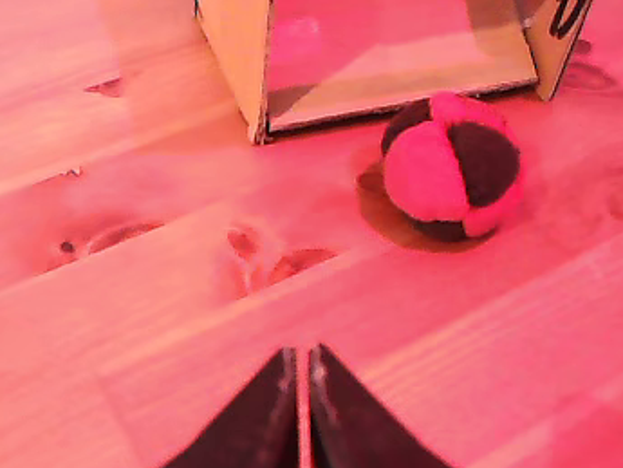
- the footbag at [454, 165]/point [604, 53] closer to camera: The footbag at [454, 165].
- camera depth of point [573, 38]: 14.6 inches.
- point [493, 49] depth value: 15.4 inches.
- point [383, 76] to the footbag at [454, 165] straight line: 3.2 inches.
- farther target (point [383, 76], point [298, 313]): Point [383, 76].
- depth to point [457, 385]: 11.6 inches.
